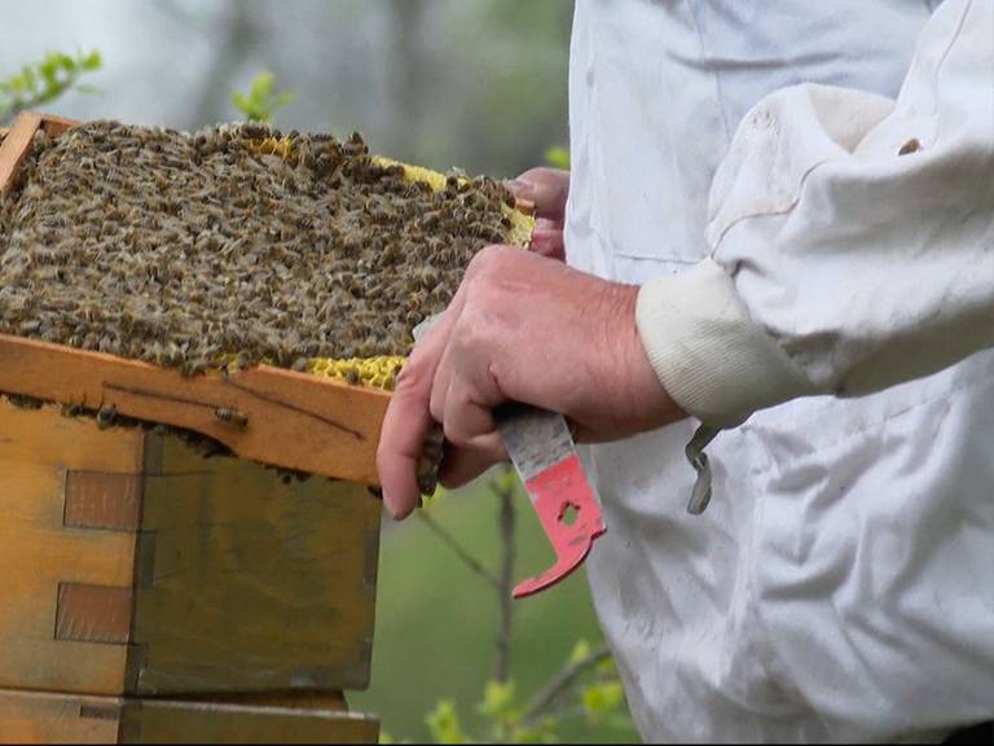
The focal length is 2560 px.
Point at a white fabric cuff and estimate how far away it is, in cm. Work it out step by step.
Position in the image: (712, 347)
Opposite edges: (649, 280), (766, 407)
Size in the image = sqrt((766 - 649)^2 + (407 - 280)^2) = 173 px
Physical size: about 9.0 cm
Depth = focal length * physical size / size in the image = 2560 * 9.0 / 173 = 133.2 cm
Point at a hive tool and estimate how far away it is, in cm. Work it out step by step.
Position in the image: (549, 483)
Opposite edges: (435, 316), (577, 566)
Size in the image = sqrt((577 - 435)^2 + (566 - 316)^2) = 288 px
Physical size: about 15.2 cm
Depth = focal length * physical size / size in the image = 2560 * 15.2 / 288 = 135.1 cm
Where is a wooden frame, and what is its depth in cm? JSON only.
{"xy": [157, 390], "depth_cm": 144.7}
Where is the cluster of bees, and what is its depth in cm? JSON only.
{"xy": [207, 249], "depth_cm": 157.3}
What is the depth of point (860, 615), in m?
1.488
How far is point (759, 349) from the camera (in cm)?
132.4
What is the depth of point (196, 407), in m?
1.446
